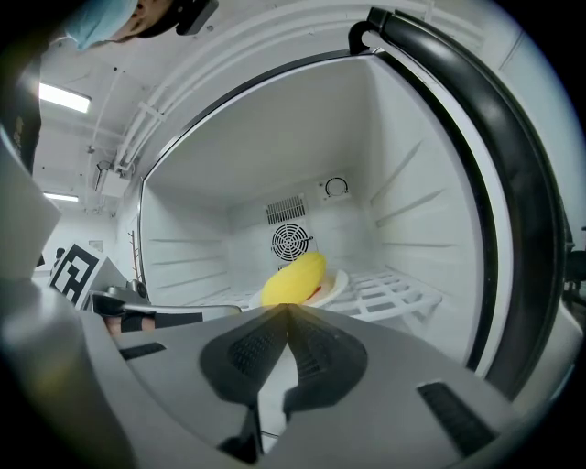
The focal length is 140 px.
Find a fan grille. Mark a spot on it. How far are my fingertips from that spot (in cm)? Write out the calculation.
Where the fingertips would meet: pixel (281, 299), depth ~ 10.7 cm
Fan grille: pixel (291, 240), depth ~ 29.3 cm
Ahead = object depth - fingertip depth = 29.3 - 10.7 = 18.6 cm
Right of the fingertips ~ 1.0 cm
Down from the fingertips ~ -4.1 cm
Total distance = sqrt(ahead**2 + right**2 + down**2) = sqrt(18.6**2 + 1.0**2 + (-4.1)**2) = 19.1 cm
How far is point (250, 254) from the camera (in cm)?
32.8
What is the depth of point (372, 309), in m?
0.107
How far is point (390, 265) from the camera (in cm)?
19.4
